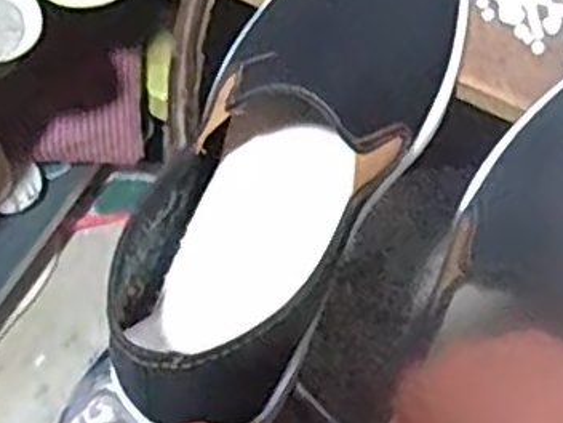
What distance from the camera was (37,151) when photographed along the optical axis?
962 mm

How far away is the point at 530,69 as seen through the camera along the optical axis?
1.382ft

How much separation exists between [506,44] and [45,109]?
0.626 meters

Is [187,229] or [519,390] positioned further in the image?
[187,229]

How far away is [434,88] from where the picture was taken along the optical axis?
401 millimetres

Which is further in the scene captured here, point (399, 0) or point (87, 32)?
point (87, 32)

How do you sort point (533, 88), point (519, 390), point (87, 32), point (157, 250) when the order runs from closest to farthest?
1. point (519, 390)
2. point (157, 250)
3. point (533, 88)
4. point (87, 32)

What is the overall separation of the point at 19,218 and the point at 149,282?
0.626m

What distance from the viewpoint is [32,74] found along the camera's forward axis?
0.904 m

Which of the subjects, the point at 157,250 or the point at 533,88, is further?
the point at 533,88

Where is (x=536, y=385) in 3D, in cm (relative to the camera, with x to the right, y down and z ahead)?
(6.5, 4.4, 23.0)

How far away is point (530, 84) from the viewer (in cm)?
41.9

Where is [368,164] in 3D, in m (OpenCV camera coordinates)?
(0.034, -0.018, 0.346)

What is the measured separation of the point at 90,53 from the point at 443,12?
58.6 cm

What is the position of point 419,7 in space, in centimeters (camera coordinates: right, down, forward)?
(6.3, -9.3, 40.5)

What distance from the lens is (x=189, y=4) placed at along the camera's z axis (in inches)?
18.48

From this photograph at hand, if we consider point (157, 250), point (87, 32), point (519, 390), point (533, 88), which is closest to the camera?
point (519, 390)

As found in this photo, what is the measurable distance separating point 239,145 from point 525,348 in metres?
0.195

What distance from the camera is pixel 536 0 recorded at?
42.9cm

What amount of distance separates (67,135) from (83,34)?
12.1 centimetres

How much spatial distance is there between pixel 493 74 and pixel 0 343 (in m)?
0.764

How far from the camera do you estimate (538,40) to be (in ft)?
1.392

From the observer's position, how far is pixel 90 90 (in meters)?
0.949
